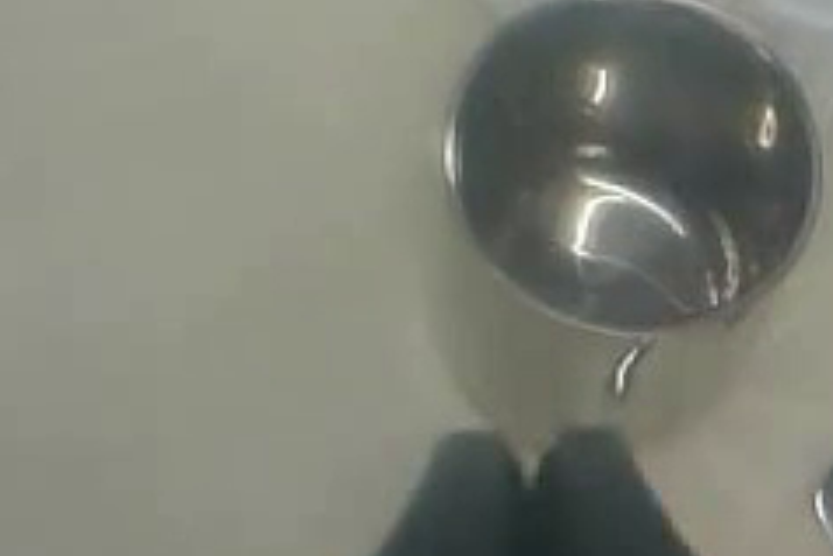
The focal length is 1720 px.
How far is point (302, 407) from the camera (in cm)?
36.2
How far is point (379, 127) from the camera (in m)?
0.393
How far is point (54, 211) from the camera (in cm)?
37.9
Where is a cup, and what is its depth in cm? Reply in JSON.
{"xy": [631, 148], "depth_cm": 33.1}
